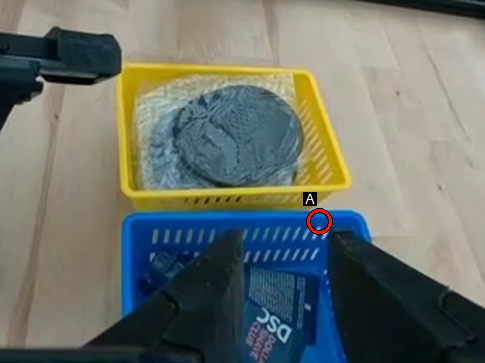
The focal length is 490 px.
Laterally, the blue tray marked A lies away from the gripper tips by 4.1 centimeters to the right.
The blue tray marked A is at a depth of 30.8 centimeters.
